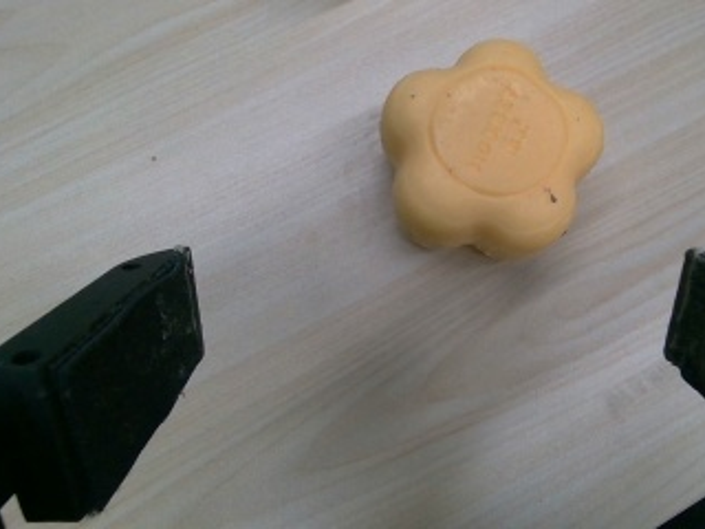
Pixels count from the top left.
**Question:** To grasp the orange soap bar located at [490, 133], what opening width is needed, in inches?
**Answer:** 2.3 in

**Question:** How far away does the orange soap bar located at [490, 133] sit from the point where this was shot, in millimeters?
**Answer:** 130 mm

